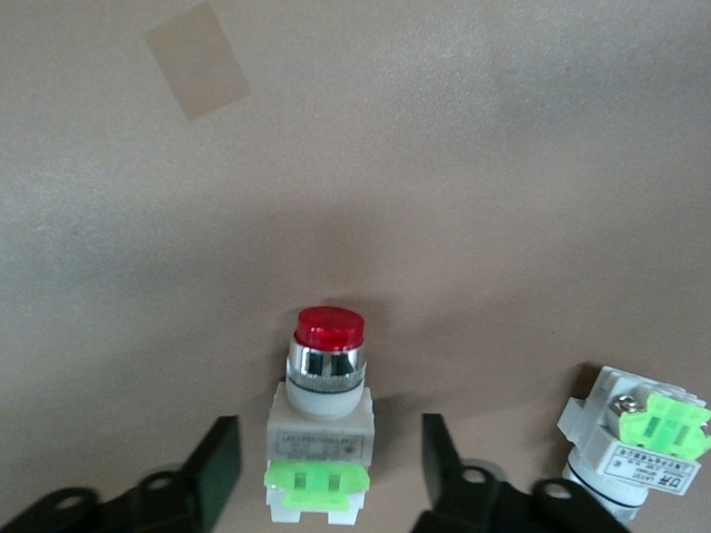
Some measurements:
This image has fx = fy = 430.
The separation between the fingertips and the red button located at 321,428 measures 2 cm.
